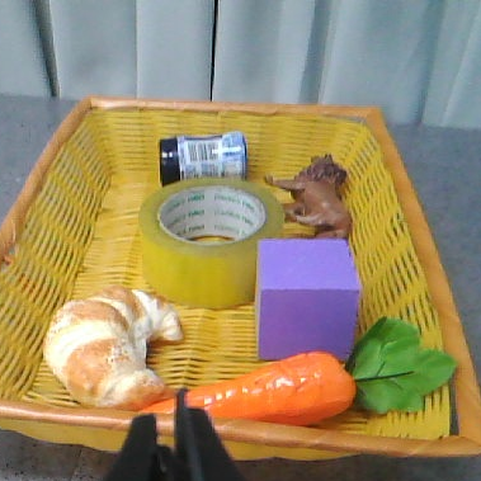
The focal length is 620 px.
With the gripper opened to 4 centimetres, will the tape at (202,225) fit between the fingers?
No.
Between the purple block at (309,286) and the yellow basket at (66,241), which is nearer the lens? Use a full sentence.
Comparing the yellow basket at (66,241) and the purple block at (309,286), the smaller distance from the camera belongs to the purple block.
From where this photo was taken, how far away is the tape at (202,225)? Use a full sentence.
In this image, the depth of the tape at (202,225) is roughly 51.9 centimetres.
